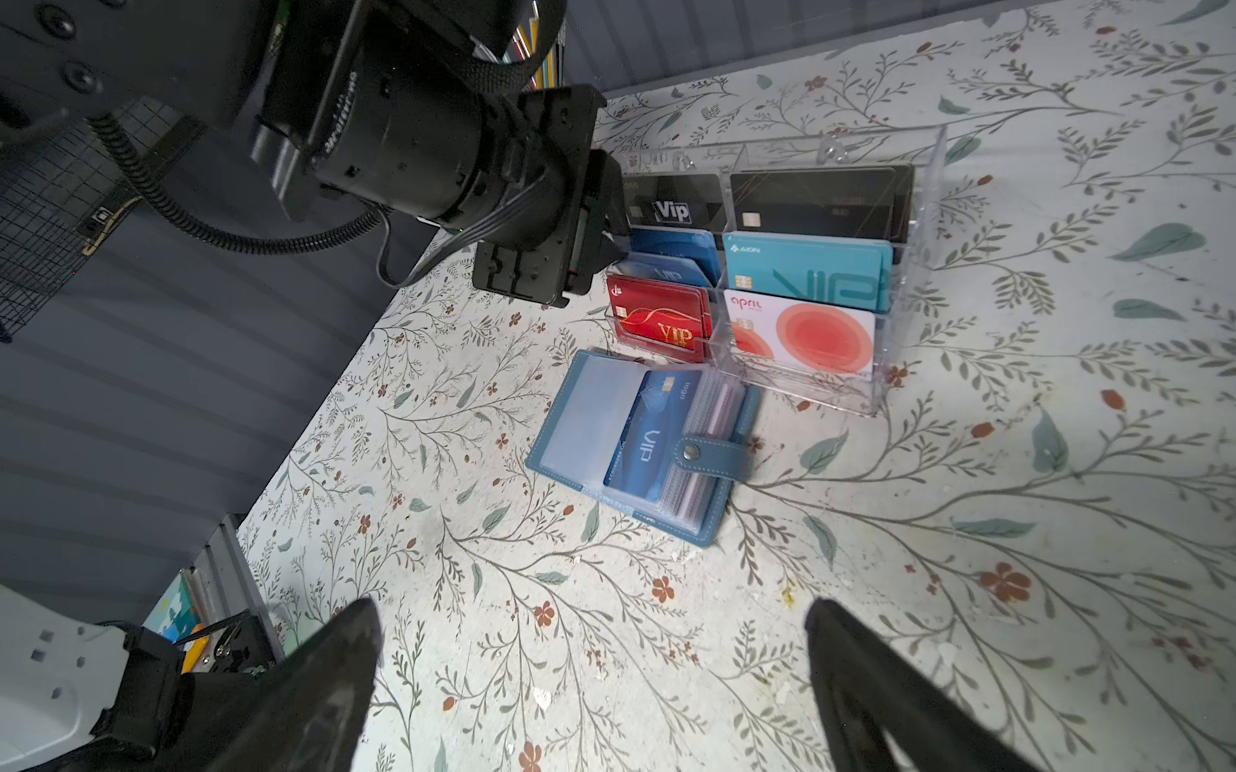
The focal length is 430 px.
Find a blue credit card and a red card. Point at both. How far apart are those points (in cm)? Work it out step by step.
Blue credit card: pixel (641, 462), depth ≈ 28.4 cm
Red card: pixel (658, 309), depth ≈ 31.7 cm
Gap in the image plane ≈ 10.0 cm
Depth gap = 31.7 − 28.4 = 3.3 cm
Total distance = √(gap in the image plane² + depth gap²) = √(10.0² + 3.3²) = 10.5 cm
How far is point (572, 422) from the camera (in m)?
0.344
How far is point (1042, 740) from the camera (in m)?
0.169
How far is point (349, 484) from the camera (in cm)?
48.8
